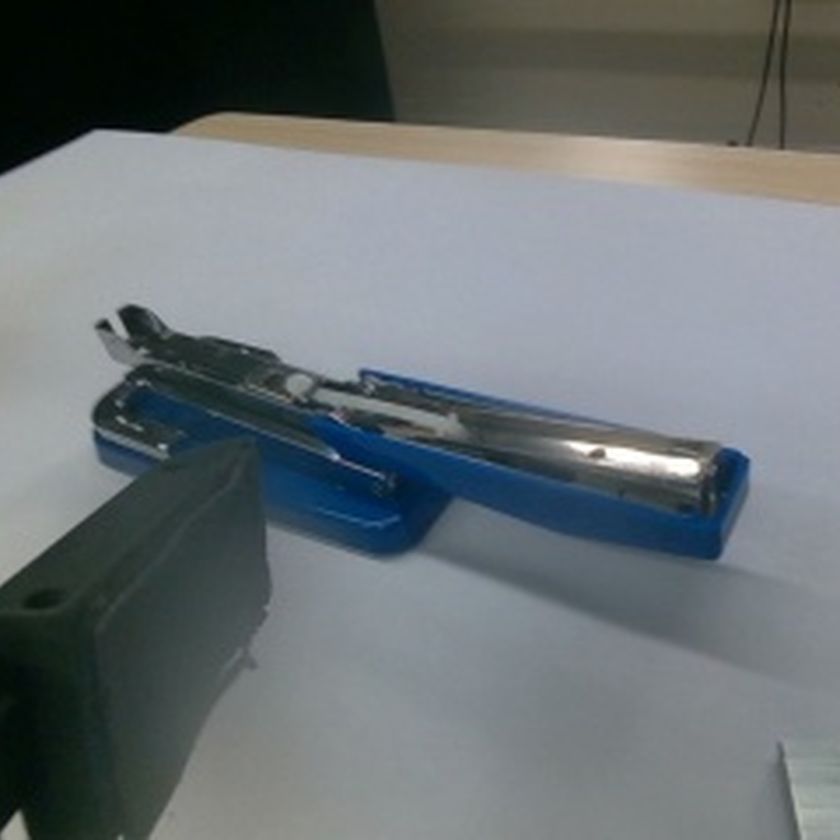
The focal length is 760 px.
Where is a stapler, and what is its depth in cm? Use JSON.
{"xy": [414, 449], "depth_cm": 19.1}
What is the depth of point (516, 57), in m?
1.473
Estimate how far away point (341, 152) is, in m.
0.511
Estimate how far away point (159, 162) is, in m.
0.483
